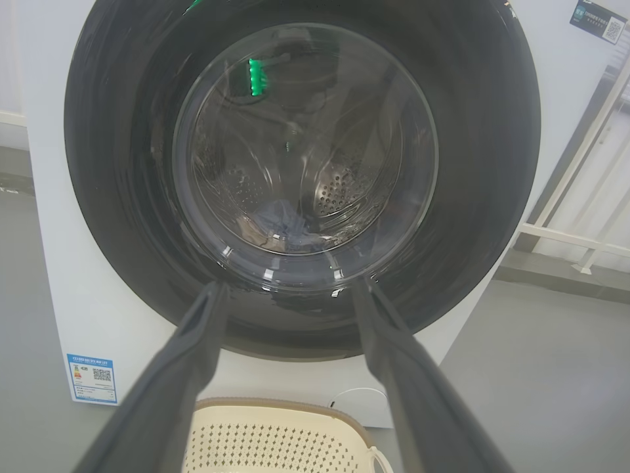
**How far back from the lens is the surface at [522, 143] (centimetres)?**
The camera is 32.6 centimetres from the surface at [522, 143].

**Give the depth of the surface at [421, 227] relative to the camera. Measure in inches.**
Looks like 15.3 inches.

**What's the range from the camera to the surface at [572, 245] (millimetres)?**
It's about 1595 millimetres away.

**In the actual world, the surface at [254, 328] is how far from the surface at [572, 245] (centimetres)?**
Estimated: 180.0 centimetres.

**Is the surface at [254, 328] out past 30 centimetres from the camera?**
yes

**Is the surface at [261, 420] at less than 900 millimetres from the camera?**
yes

